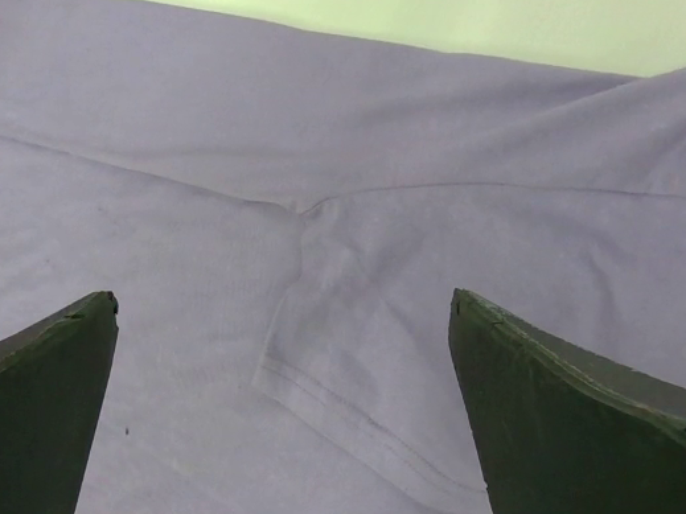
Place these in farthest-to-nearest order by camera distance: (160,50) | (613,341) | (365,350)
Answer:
(160,50) → (365,350) → (613,341)

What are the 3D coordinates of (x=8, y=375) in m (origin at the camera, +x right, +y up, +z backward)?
(-0.054, -0.019, -0.088)

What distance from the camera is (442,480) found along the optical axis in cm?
25.5

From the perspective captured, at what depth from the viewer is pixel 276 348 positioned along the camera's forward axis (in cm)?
28.8

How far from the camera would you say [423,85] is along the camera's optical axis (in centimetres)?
29.7

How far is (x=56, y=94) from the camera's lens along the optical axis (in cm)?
36.6

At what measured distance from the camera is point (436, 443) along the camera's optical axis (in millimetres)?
259

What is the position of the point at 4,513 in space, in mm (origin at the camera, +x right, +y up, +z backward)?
(-54, -41, -87)

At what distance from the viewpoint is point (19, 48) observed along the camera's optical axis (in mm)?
386

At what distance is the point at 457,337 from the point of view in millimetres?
146

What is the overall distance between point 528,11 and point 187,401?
26.5 centimetres

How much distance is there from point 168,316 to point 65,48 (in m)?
0.21

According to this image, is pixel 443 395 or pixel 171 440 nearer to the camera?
pixel 443 395

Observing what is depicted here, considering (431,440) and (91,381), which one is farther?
(431,440)

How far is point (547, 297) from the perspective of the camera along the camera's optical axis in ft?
0.85

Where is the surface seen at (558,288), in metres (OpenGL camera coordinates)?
(0.093, -0.014, -0.260)

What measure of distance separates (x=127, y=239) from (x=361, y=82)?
0.529 ft

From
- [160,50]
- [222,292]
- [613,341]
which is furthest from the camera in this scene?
[160,50]

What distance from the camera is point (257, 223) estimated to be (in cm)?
30.5

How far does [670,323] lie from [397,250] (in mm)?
117

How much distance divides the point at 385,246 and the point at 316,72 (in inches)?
4.29

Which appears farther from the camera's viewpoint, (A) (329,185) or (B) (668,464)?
(A) (329,185)

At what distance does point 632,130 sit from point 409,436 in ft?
0.56
